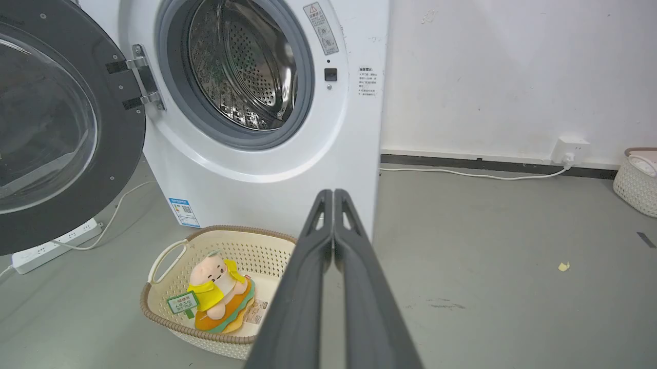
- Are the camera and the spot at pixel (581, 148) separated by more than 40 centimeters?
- yes
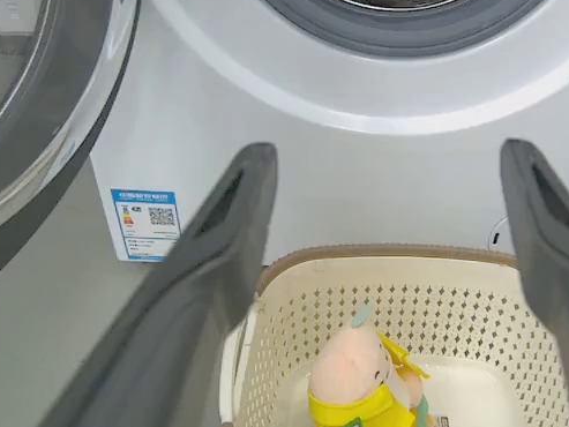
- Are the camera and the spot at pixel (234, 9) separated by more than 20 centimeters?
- yes
